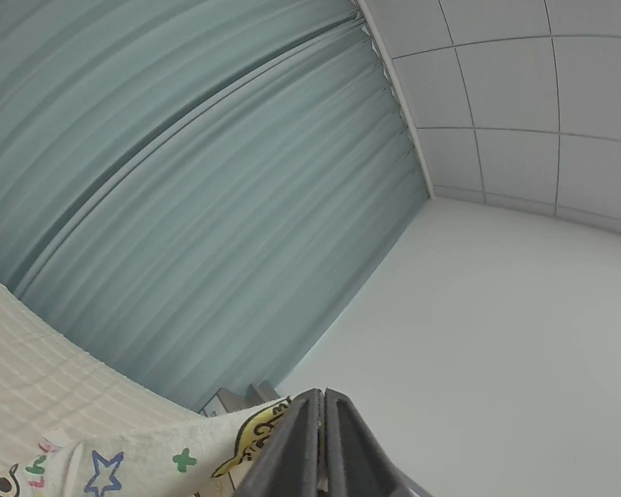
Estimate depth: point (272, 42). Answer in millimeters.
About 1296 millimeters
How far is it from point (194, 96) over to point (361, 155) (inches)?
About 46.5 inches
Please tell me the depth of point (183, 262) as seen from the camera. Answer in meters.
About 1.356 meters
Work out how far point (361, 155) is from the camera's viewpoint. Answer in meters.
About 1.904 meters
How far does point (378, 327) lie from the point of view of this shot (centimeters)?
About 189.6 centimeters
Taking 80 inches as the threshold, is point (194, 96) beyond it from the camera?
Nope
